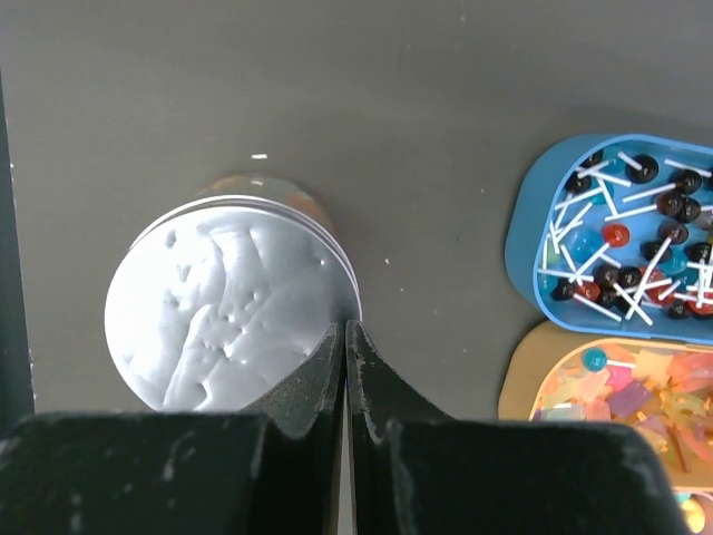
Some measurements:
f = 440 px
The depth at the point at (655, 178) is 24.9 cm.
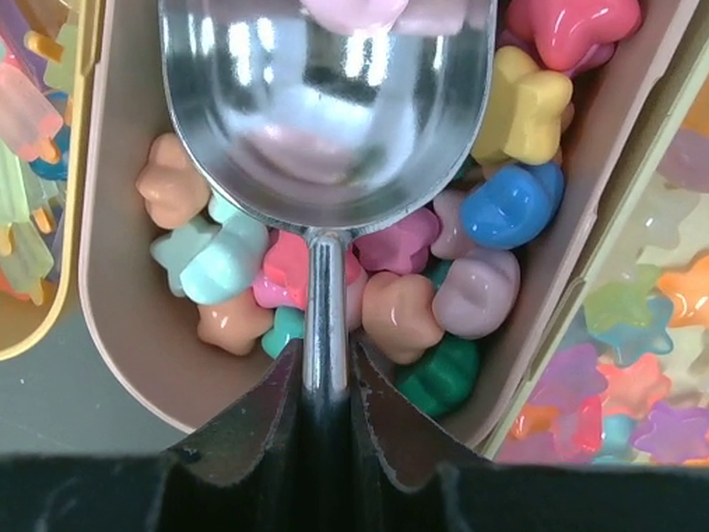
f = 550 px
The depth at the point at (548, 389) is 14.5 cm.
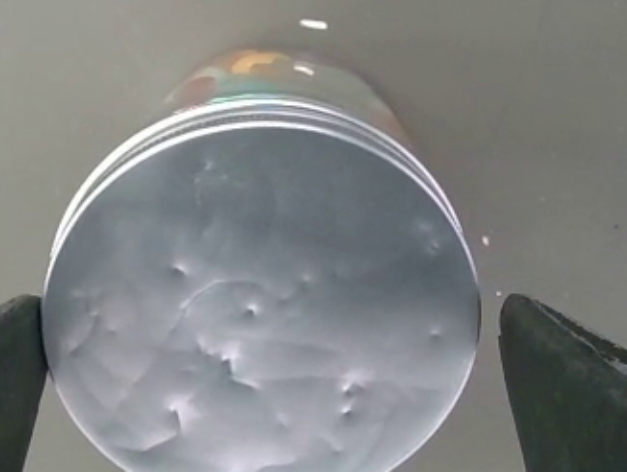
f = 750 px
The depth at the point at (576, 102) is 23.4 cm.
